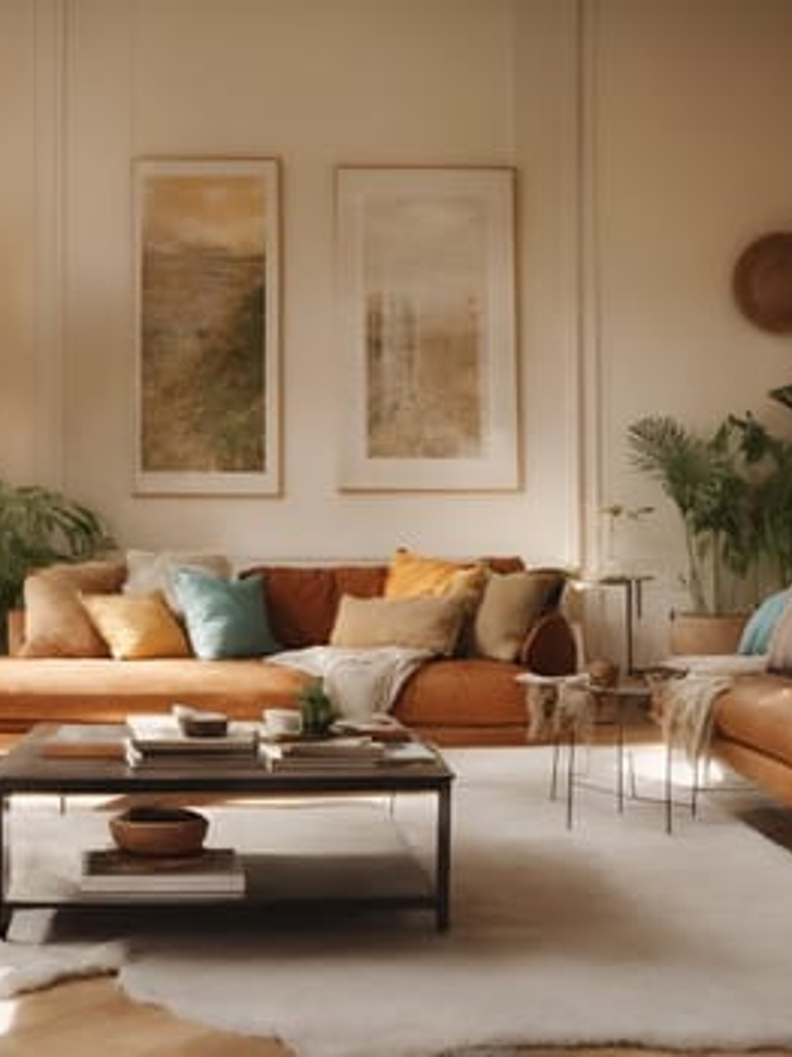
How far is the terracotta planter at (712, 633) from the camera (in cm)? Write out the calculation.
Opposite edges: (667, 631), (742, 634)
Actual span ≈ 32.6 cm
Span in pixels = √((742 − 667)² + (634 − 631)²) = 75 px
Focal length ≈ 1670 px
Distance = focal length × actual span ÷ span in pixels = 1670 × 32.6 ÷ 75 = 725.9 cm
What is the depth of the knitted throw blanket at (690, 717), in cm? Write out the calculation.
Opposite edges: (694, 673), (694, 761)
Actual span ≈ 28.8 cm
Span in pixels = 761 − 673 = 88 px
Distance = focal length × actual span ÷ span in pixels = 1670 × 28.8 ÷ 88 = 546.5 cm
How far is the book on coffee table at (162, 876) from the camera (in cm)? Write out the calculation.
Opposite edges: (79, 873), (246, 874)
Actual span ≈ 38.0 cm
Span in pixels = √((246 − 79)² + (874 − 873)²) = 167 px
Distance = focal length × actual span ÷ span in pixels = 1670 × 38.0 ÷ 167 = 380.0 cm
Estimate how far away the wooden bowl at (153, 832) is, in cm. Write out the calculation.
Opposite edges: (109, 830), (209, 830)
Actual span ≈ 23.6 cm
Span in pixels = 209 − 109 = 100 px
Distance = focal length × actual span ÷ span in pixels = 1670 × 23.6 ÷ 100 = 394.1 cm
